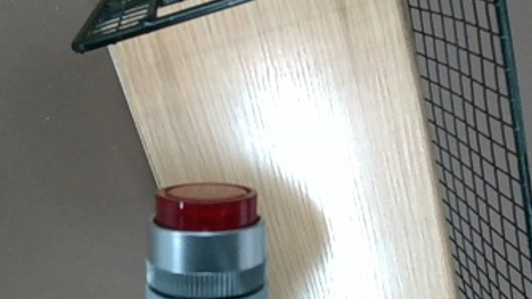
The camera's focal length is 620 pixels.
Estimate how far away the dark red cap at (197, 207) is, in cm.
14.7
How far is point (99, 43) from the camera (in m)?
0.222
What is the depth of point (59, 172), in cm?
49.1
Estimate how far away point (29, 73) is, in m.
0.463
